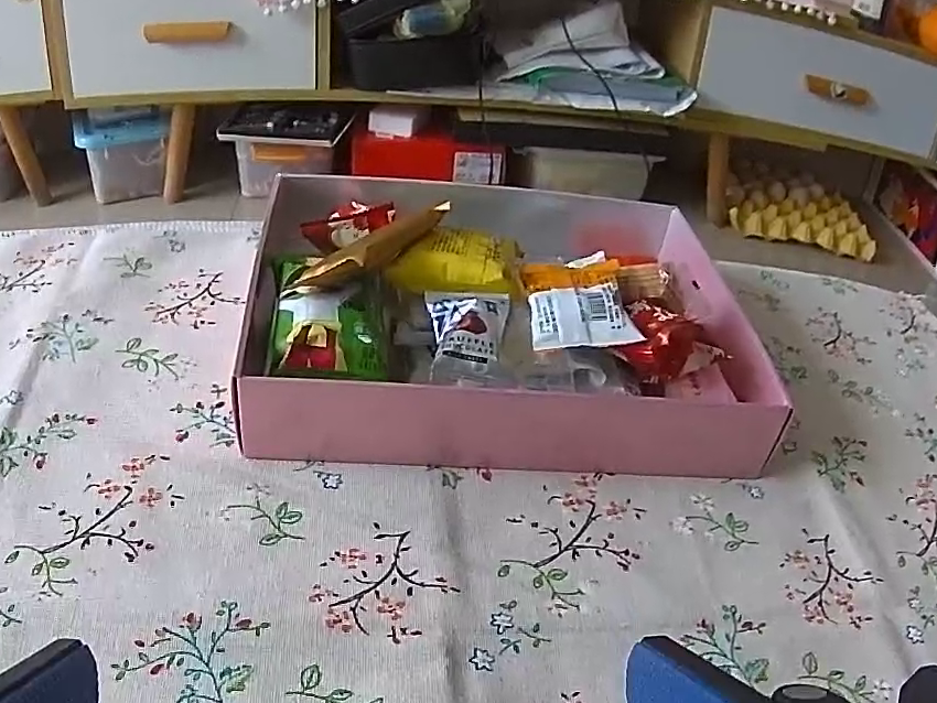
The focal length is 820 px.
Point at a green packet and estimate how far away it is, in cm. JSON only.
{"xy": [322, 334], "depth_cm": 35.0}
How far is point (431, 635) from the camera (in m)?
0.29
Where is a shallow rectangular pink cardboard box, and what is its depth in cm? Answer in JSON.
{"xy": [291, 418], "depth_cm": 34.1}
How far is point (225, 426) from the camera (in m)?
0.37
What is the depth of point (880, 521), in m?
0.34
